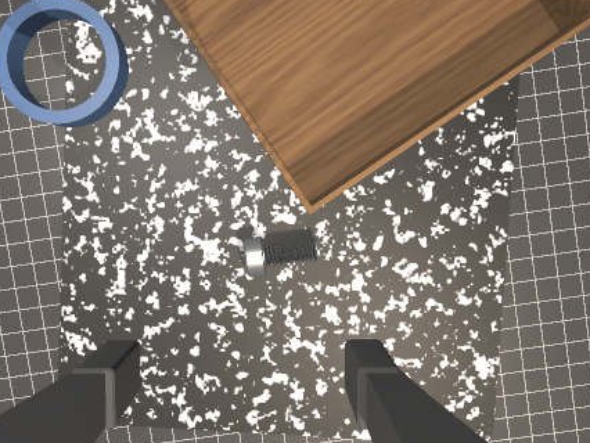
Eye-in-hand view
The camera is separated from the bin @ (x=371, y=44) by 40.5 cm.
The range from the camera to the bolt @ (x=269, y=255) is 39.5 cm.
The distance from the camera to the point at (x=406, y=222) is 41.8 cm.
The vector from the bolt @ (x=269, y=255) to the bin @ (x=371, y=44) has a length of 18.4 cm.
